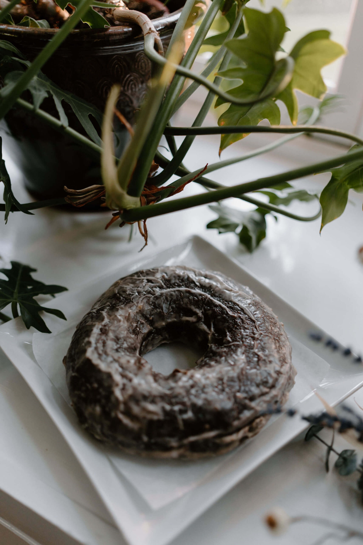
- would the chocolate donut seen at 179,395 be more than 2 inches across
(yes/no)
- yes
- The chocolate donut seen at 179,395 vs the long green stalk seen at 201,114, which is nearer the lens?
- the chocolate donut
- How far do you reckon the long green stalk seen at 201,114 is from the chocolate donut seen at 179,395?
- approximately 0.170 meters
